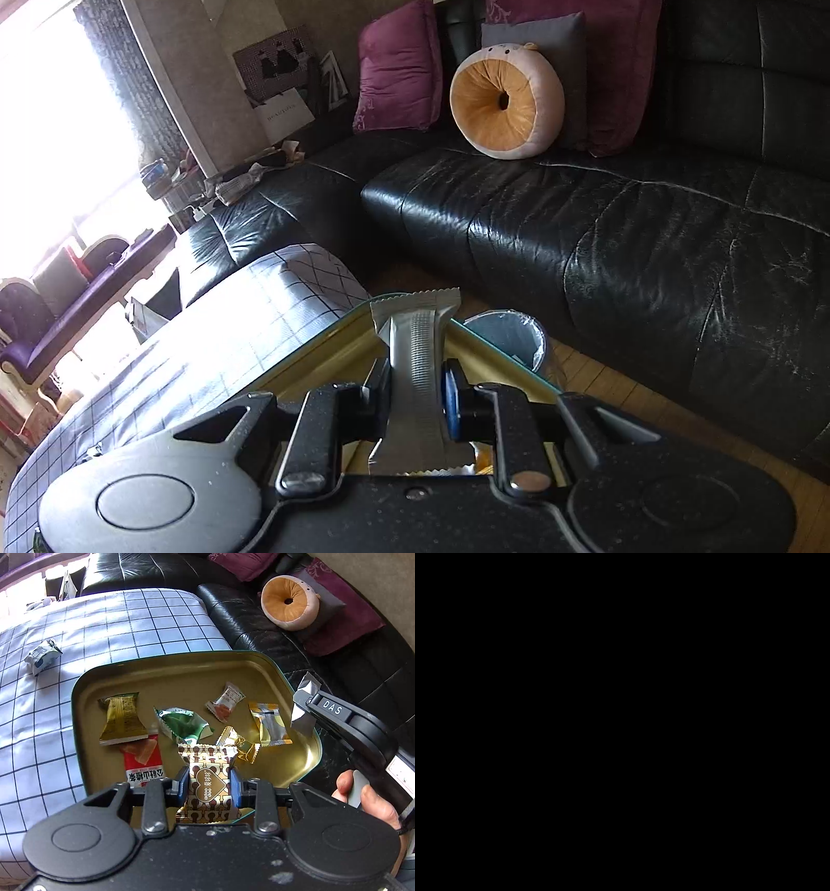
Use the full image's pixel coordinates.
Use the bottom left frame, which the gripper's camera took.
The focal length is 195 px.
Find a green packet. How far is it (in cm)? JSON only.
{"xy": [181, 726], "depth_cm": 19.7}
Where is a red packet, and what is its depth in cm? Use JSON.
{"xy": [142, 761], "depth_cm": 18.3}
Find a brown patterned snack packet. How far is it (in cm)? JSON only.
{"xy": [209, 774], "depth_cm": 12.6}
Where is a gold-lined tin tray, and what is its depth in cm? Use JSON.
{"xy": [298, 758], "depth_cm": 26.3}
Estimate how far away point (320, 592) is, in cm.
74.0
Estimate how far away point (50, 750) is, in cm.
15.6
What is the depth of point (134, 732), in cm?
18.3
